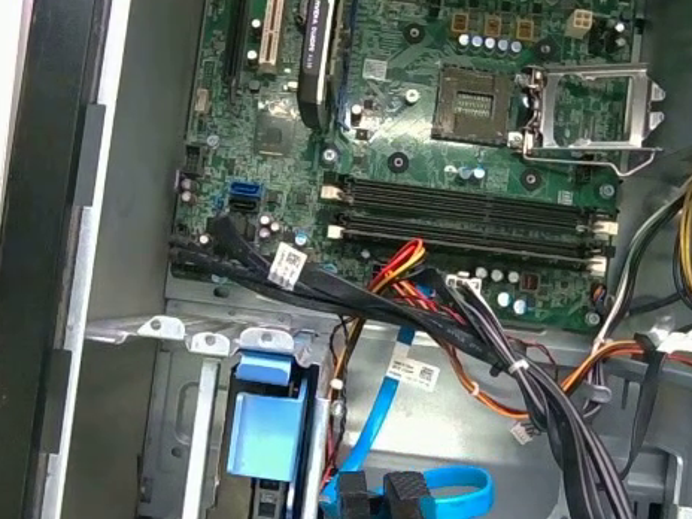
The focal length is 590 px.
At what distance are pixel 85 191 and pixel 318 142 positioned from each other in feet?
0.566

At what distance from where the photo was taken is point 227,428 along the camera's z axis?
19.1 centimetres

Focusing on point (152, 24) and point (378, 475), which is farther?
point (378, 475)

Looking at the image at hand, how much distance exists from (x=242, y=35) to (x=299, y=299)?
16.2 centimetres

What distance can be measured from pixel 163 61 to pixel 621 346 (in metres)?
0.266

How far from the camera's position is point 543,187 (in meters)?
0.333

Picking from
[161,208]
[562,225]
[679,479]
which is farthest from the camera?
[562,225]

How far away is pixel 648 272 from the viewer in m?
0.338

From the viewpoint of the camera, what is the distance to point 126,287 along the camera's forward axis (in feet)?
0.851

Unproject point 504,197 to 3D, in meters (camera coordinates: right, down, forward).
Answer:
(0.087, -0.034, 0.325)

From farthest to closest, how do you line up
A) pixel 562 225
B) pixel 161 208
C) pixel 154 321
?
pixel 562 225, pixel 161 208, pixel 154 321

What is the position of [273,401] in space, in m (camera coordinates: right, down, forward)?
(-0.023, 0.046, 0.189)

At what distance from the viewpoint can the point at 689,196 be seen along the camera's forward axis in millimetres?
316

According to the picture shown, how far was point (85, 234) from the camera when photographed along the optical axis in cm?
18.0

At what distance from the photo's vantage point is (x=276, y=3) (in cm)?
32.5

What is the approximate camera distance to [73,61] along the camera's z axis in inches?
6.93

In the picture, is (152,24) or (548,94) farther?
(548,94)

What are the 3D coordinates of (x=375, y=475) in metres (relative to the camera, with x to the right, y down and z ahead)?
(0.017, 0.124, 0.338)

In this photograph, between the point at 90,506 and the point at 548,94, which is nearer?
the point at 90,506

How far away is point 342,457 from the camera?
1.081ft

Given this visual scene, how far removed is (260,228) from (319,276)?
0.082m

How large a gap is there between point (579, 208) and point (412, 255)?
0.117 m

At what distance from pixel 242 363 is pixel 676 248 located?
0.248m
